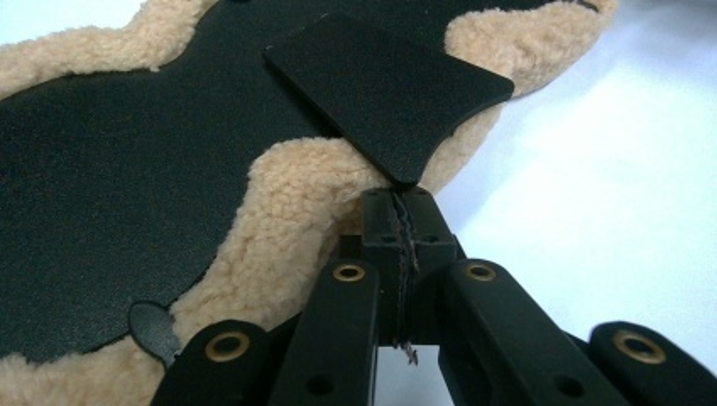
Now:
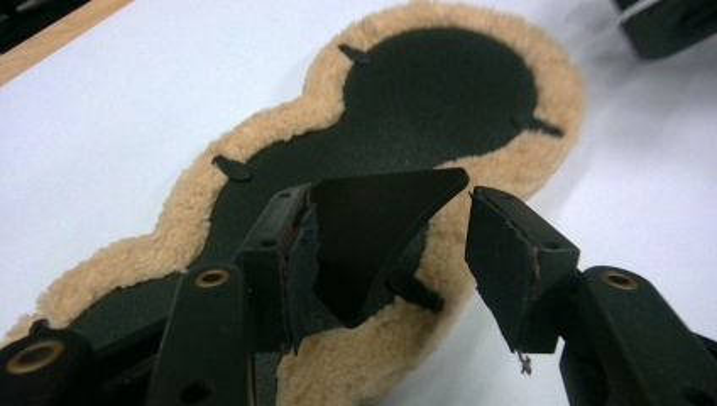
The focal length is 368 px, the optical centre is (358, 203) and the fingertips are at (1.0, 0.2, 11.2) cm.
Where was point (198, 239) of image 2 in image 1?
[178, 40]
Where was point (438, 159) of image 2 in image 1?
[461, 7]
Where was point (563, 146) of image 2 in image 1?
[599, 18]
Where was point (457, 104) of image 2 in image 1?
out of view
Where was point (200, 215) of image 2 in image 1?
[184, 18]
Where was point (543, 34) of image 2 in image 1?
out of view
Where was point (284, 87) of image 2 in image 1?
out of view
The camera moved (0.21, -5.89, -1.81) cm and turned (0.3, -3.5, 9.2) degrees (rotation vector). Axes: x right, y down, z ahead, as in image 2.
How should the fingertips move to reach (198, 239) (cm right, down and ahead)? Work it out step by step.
Match in image 1: (178, 40)
Lens distortion: small
Without the rotation = (178, 40) rotated by (-0.3, 3.5, -9.2) degrees = (183, 75)
Parallax in y = 75 - 239 = -164 px
Pixels from centre = 75 - 203 = -128 px
Depth = (focal length * move down - pixels from centre * move ahead) / parallax = (368 * (-5.89) - (-128) * (-1.81)) / (-164) = (-2167.52 - 231.68) / (-164) = -2399.2 / (-164) = 14.6 cm
Right of the camera = (x - centre x) * depth / focal length = (198 - 358) * 14.6 / 368 = -6.3 cm
Down from the camera = (y - centre y) * depth / focal length = (239 - 203) * 14.6 / 368 = 1.4 cm
Offset = (right, down, depth) - fingertips = (-6.3, 1.4, 14.6) - (1.0, 0.2, 11.2) = (-7.3, 1.2, 3.4) cm
If I closed now, would that point be between the fingertips? no
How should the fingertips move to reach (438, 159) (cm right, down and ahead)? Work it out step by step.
Match in image 1: (461, 7)
Lens distortion: small
Without the rotation = (461, 7) rotated by (-0.3, 3.5, -9.2) degrees = (452, -10)
Parallax in y = -10 - 159 = -169 px
Pixels from centre = -10 - 203 = -213 px
Depth = (focal length * move down - pixels from centre * move ahead) / parallax = (368 * (-5.89) - (-213) * (-1.81)) / (-169) = (-2167.52 - 385.53) / (-169) = -2553.05 / (-169) = 15.1 cm
Right of the camera = (x - centre x) * depth / focal length = (438 - 358) * 15.1 / 368 = 3.3 cm
Down from the camera = (y - centre y) * depth / focal length = (159 - 203) * 15.1 / 368 = -1.8 cm
Offset = (right, down, depth) - fingertips = (3.3, -1.8, 15.1) - (1.0, 0.2, 11.2) = (2.3, -2.0, 3.9) cm
If I closed now, would that point be between the fingertips? no
